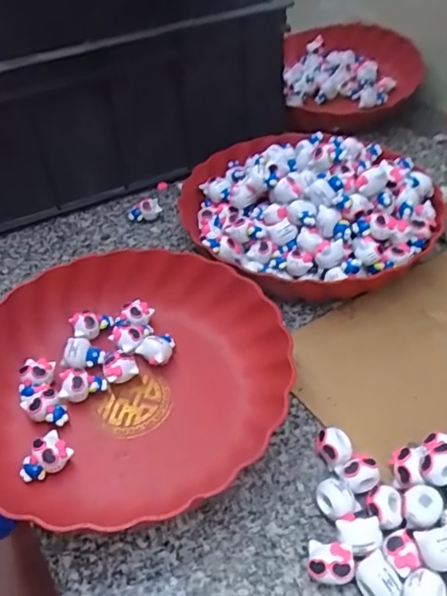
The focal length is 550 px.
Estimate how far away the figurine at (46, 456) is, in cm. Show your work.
Edges: (21, 478), (64, 440)
Physical size ≈ 3.9 cm
Size in the image = √((64 - 21)² + (478 - 440)²) = 57 px
Depth = focal length · physical size / size in the image = 550 · 3.9 / 57 = 37.6 cm
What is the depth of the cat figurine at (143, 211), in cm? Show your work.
Edges: (128, 210), (163, 210)
Physical size ≈ 3.7 cm
Size in the image = 163 - 128 = 35 px
Depth = focal length · physical size / size in the image = 550 · 3.7 / 35 = 58.1 cm
